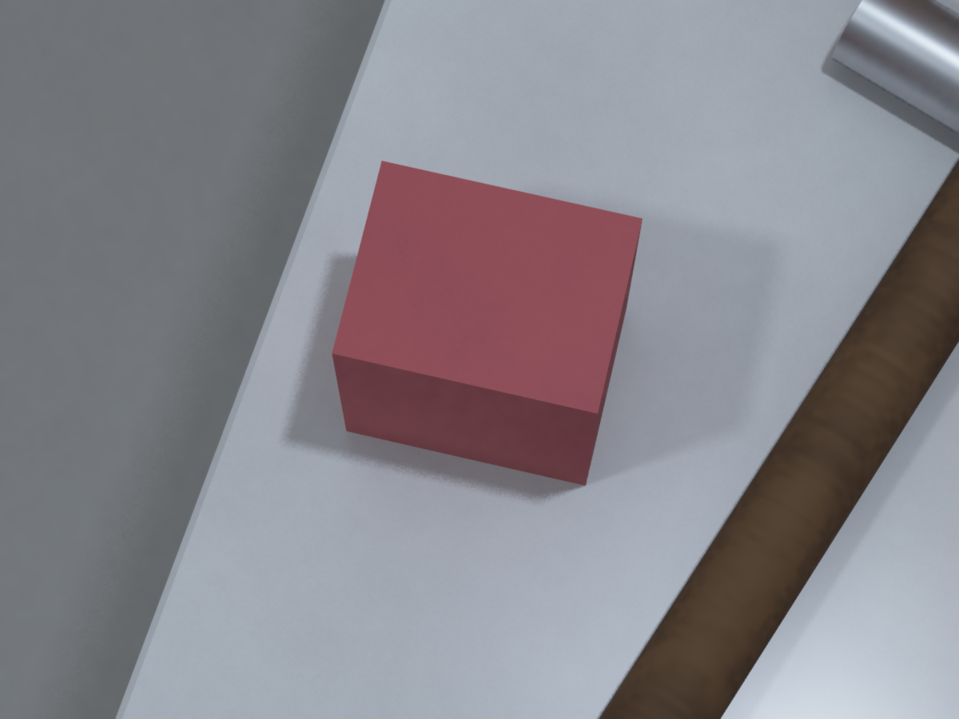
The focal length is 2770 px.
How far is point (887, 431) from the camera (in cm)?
69.1
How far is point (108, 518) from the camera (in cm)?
152.5
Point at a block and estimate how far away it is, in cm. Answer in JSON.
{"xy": [483, 321], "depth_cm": 64.4}
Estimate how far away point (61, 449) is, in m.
1.535
